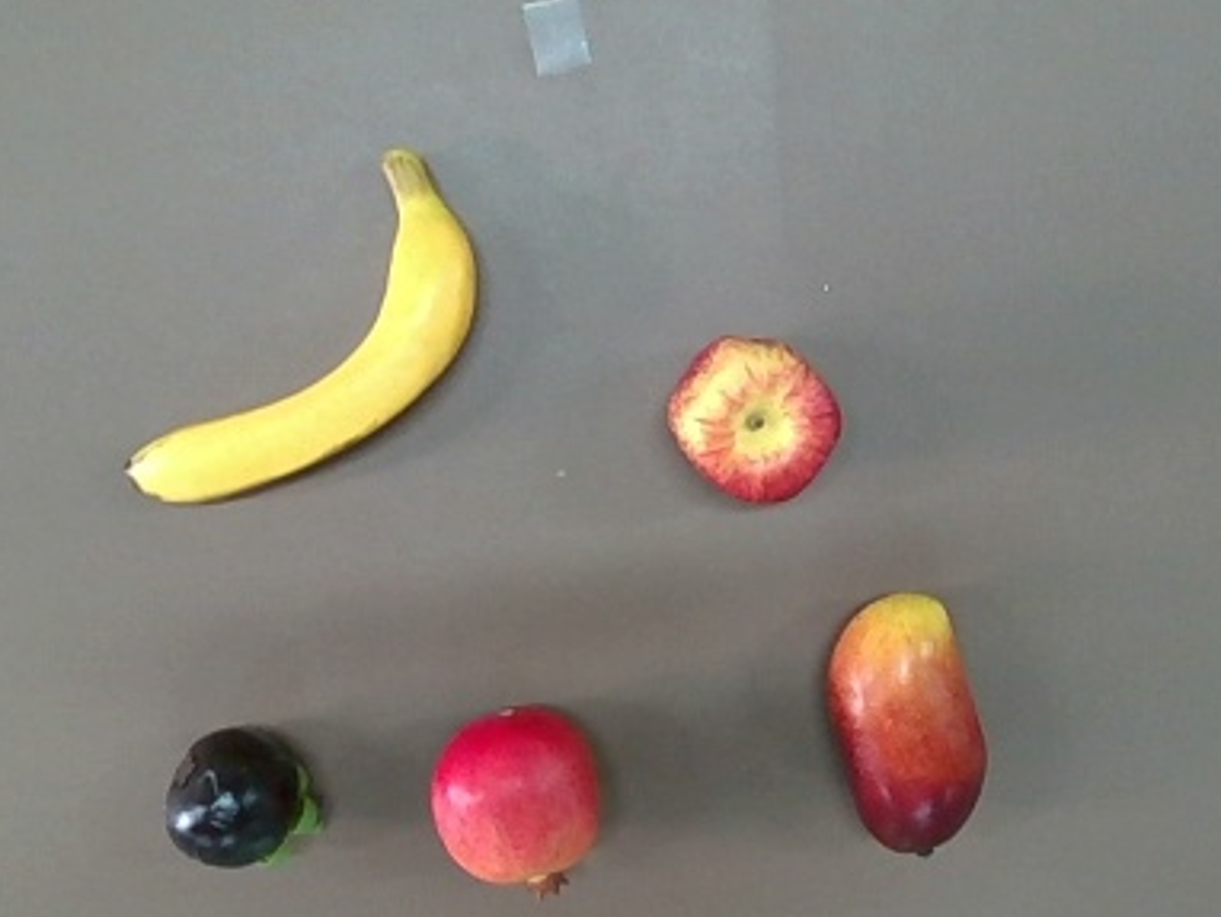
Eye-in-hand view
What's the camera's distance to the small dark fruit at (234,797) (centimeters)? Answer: 55.2
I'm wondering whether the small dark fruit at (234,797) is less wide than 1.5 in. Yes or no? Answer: no
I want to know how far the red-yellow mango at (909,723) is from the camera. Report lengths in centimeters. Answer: 54.7
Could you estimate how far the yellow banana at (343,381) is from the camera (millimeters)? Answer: 534
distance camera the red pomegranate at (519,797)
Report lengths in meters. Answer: 0.541
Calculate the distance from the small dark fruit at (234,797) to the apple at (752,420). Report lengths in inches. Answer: 11.1
